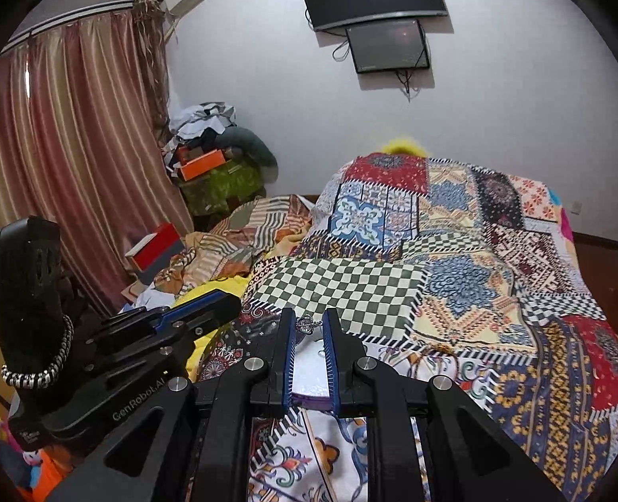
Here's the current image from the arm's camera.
lens-to-red box @ column 157, row 248 distance: 3.3 feet
the point at column 158, row 290 camera depth: 2.4 feet
camera depth of the point at column 218, row 135: 4.4 feet
the red box @ column 157, row 248 / the point at column 265, row 146 distance: 3.1 feet
